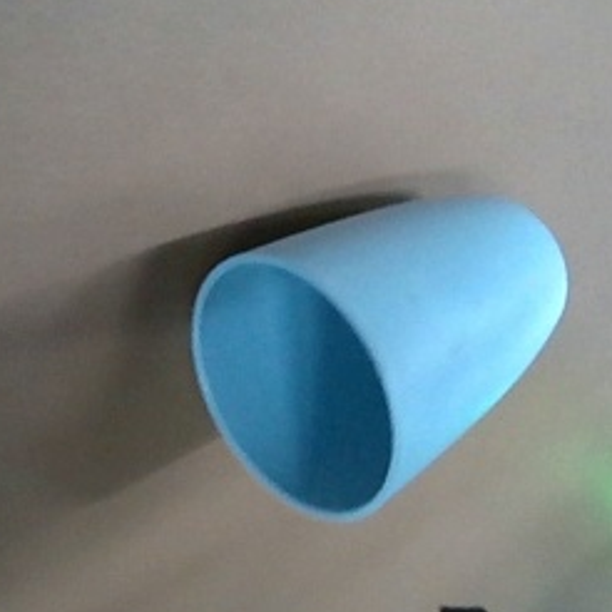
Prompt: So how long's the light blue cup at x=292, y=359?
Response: about 11.4 centimetres

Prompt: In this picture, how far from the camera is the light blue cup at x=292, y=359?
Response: about 29.9 centimetres

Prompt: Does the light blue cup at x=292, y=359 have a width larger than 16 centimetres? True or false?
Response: false

